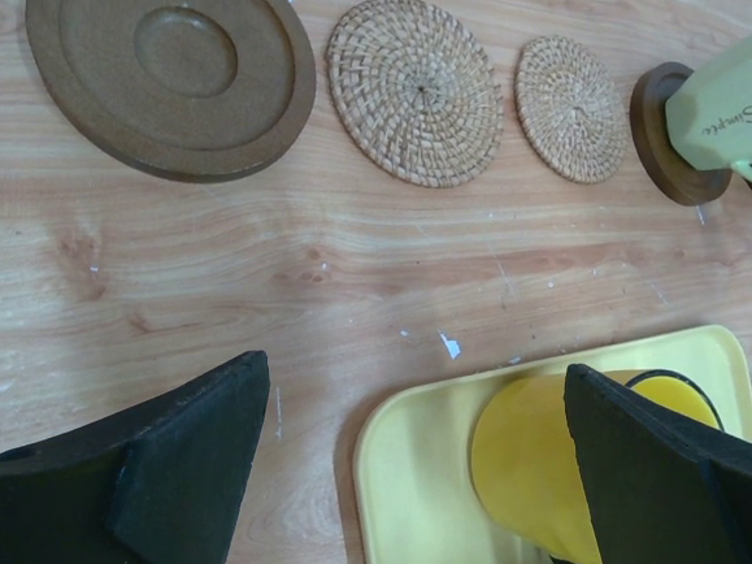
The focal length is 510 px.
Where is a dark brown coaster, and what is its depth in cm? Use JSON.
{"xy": [191, 87], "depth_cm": 21.2}
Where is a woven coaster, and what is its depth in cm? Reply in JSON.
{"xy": [416, 94], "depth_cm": 26.8}
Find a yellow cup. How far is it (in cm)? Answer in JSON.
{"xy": [522, 452], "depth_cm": 22.1}
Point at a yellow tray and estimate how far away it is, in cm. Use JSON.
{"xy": [437, 552], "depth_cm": 24.2}
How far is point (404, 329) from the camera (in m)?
0.252
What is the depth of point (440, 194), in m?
0.274
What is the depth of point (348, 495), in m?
0.228
